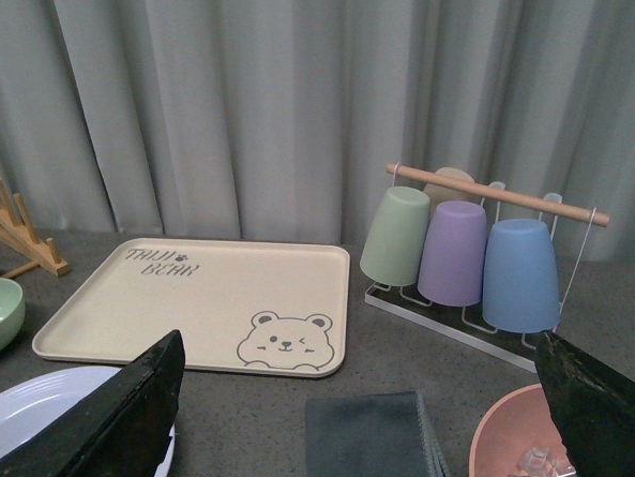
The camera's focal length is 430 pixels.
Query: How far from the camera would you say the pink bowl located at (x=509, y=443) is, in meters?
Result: About 0.343m from the camera.
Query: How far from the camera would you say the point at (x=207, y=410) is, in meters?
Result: About 0.434m from the camera.
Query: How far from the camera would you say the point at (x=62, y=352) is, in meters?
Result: About 0.504m from the camera.
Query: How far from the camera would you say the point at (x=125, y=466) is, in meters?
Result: About 0.075m from the camera.
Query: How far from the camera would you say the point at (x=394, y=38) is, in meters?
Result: About 0.573m from the camera.
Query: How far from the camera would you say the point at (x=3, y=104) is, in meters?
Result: About 0.662m from the camera.
